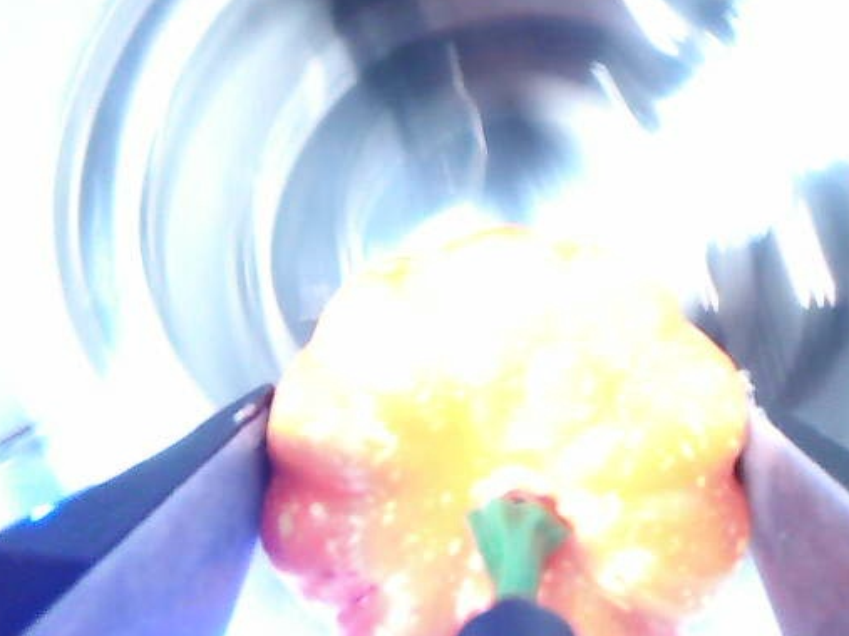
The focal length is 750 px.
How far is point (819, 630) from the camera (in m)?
0.10
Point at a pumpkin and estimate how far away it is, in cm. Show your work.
Location: (508, 444)
Opposite edges: (268, 441), (744, 441)
Span in pixels = 744 - 268 = 476 px
True span ~ 7.4 cm
Distance from the camera = focal length * true span / span in pixels = 750 * 7.4 / 476 = 11.7 cm
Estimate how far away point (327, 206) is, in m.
0.27
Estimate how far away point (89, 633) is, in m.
0.08
